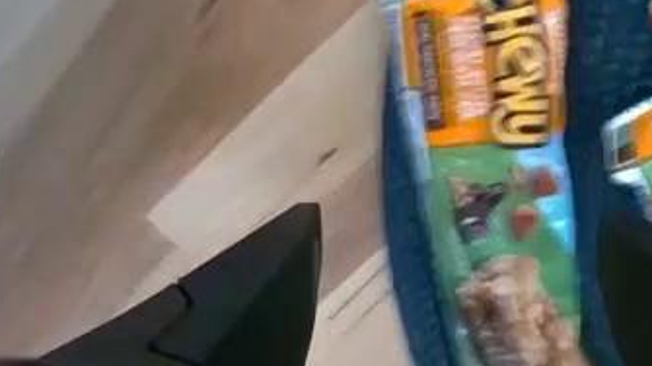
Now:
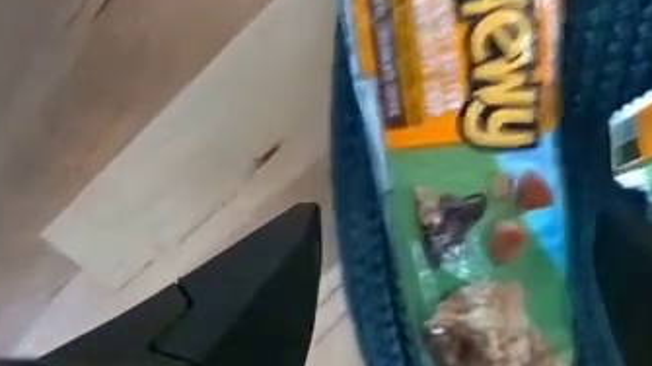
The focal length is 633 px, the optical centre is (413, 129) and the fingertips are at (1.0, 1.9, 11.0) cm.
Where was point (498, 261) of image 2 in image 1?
[517, 238]
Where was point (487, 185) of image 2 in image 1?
[508, 176]
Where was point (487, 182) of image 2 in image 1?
[508, 173]
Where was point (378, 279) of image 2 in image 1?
[417, 258]
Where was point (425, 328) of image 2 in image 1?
[457, 295]
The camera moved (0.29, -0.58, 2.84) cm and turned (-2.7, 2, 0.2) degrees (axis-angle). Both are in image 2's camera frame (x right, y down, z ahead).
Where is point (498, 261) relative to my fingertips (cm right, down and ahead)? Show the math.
In image 1: (517, 238)
Lens distortion: small
Corrected for the turn = (517, 238) rotated by (2.7, -2, -0.2) degrees = (494, 207)
Disparity in y = 207 - 261 = -54 px
Pixels from centre = 207 - 129 = 78 px
Depth = (focal length × move down - pixels from centre × move ahead) / disparity = (633 × (-0.58) - 78 × 2.84) / (-54) = (-367.14 - 221.52) / (-54) = -588.66 / (-54) = 10.9 cm
Right of the camera = (x - centre x) × depth / focal length = (498 - 413) × 10.9 / 633 = 1.5 cm
Down from the camera = (y - centre y) × depth / focal length = (261 - 129) × 10.9 / 633 = 2.3 cm
From the fingertips = (right, down, depth) - fingertips = (1.5, 2.3, 10.9) - (1.0, 1.9, 11.0) = (0.5, 0.4, -0.1) cm
Is that point where the fingertips would close? yes
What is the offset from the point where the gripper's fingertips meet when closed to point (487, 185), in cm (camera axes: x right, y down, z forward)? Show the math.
In image 1: (508, 176)
Lens distortion: small
Corrected for the turn = (508, 176) rotated by (2.7, -2, -0.2) degrees = (485, 146)
Disparity in y = 146 - 185 = -39 px
Pixels from centre = 146 - 129 = 17 px
Depth = (focal length × move down - pixels from centre × move ahead) / disparity = (633 × (-0.58) - 17 × 2.84) / (-39) = (-367.14 - 48.28) / (-39) = -415.42 / (-39) = 10.7 cm
Right of the camera = (x - centre x) × depth / focal length = (487 - 413) × 10.7 / 633 = 1.3 cm
Down from the camera = (y - centre y) × depth / focal length = (185 - 129) × 10.7 / 633 = 0.9 cm
From the fingertips = (right, down, depth) - fingertips = (1.3, 0.9, 10.7) - (1.0, 1.9, 11.0) = (0.3, -1.0, -0.3) cm
Is that point where the fingertips would close? maybe
